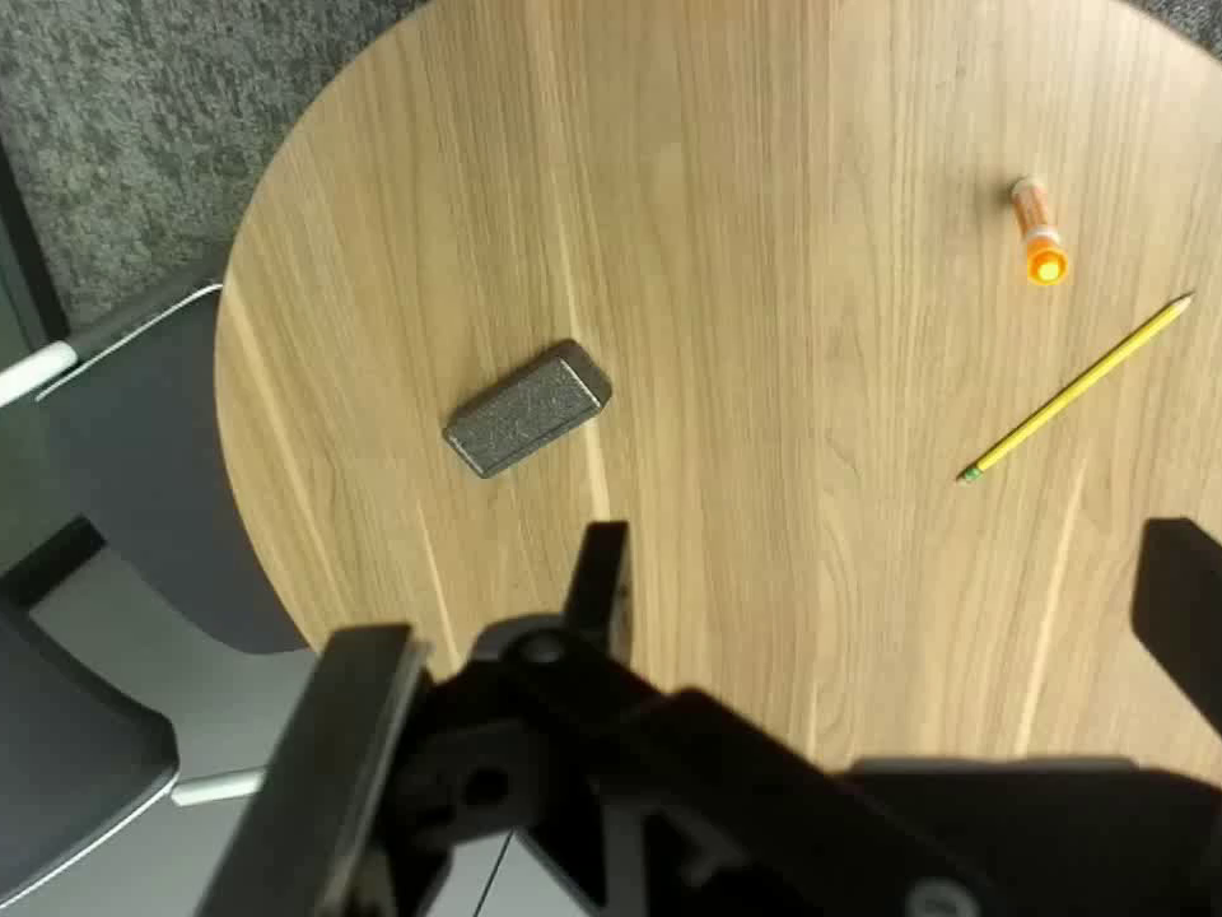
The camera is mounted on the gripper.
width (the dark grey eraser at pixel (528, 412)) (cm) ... 5.8
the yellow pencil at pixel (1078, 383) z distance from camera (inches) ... 23.4
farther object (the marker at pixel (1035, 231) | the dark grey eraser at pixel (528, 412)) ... dark grey eraser
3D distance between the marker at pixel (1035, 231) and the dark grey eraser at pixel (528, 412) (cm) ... 35.7
